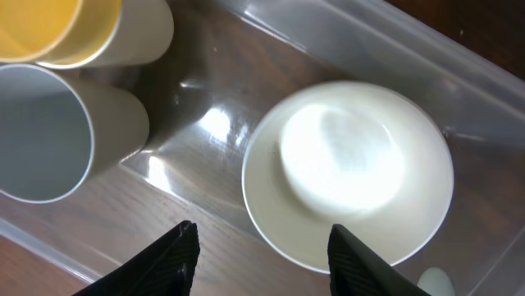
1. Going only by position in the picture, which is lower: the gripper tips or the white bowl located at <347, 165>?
the gripper tips
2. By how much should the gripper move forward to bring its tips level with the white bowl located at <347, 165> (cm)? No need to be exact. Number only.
10
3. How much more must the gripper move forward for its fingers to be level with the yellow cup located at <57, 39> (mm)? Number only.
45
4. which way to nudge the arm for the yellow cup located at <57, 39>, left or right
left
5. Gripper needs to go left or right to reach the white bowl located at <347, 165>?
right
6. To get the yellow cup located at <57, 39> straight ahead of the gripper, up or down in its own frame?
up
